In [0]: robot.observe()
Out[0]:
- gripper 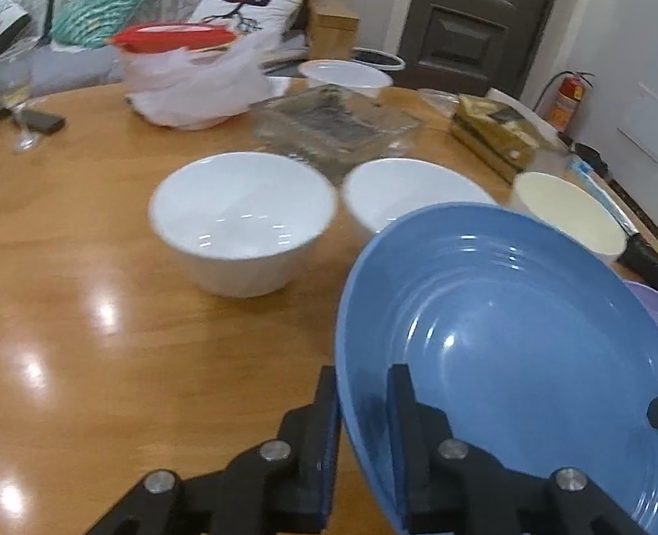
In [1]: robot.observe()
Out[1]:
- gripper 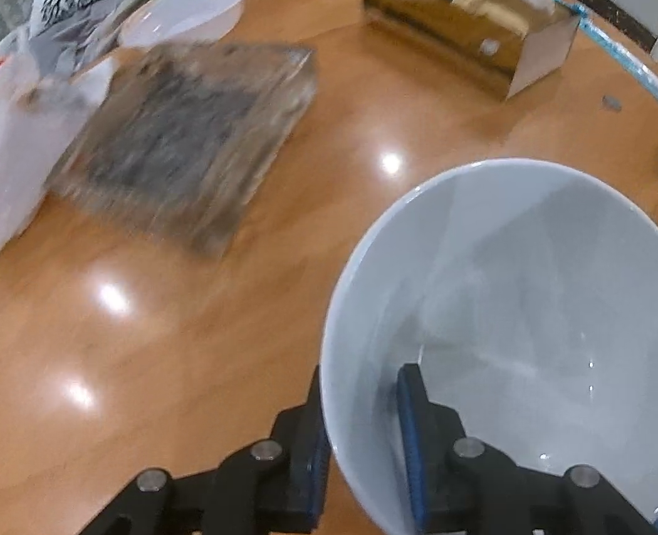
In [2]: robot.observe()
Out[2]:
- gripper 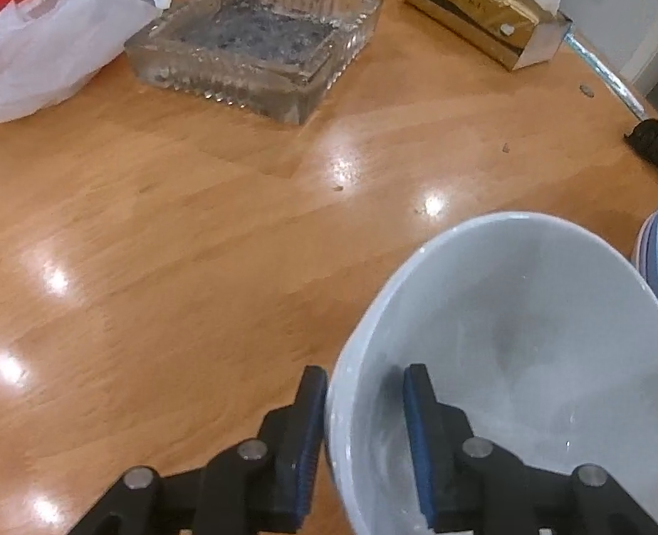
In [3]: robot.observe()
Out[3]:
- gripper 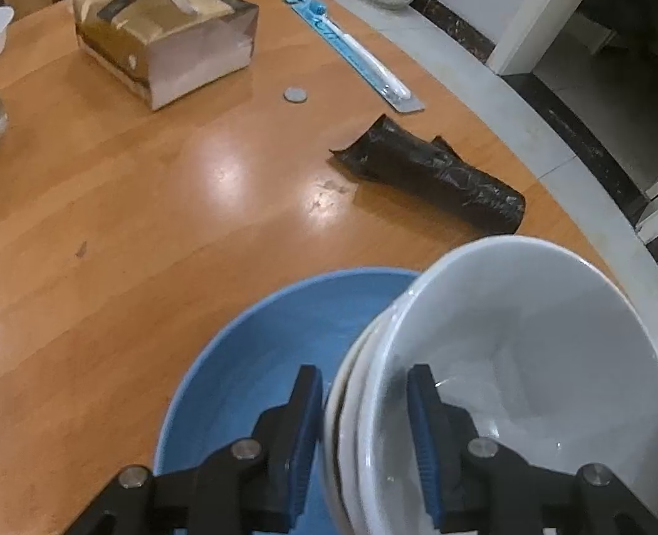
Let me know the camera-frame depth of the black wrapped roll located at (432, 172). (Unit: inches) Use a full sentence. The camera is 9.3 inches from the black wrapped roll located at (432, 172).
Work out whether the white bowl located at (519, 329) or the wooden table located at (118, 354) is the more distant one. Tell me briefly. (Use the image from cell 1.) The wooden table is the more distant one.
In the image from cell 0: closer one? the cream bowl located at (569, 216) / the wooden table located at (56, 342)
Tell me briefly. The nearer one is the wooden table.
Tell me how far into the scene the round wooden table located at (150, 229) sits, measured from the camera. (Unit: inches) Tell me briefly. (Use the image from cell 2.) Roughly 7.8 inches.
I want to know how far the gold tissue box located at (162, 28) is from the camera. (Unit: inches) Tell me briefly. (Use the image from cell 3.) Somewhere near 8.0 inches.
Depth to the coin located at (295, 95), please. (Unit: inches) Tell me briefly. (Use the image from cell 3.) Approximately 11.3 inches.
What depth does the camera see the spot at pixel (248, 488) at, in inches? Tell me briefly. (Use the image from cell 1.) Depth: 2.7 inches.
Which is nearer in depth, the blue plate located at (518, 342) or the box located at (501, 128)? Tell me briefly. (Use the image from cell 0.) It's the blue plate.
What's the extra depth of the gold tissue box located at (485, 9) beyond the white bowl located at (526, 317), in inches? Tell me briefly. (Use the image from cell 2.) That's about 5.7 inches.
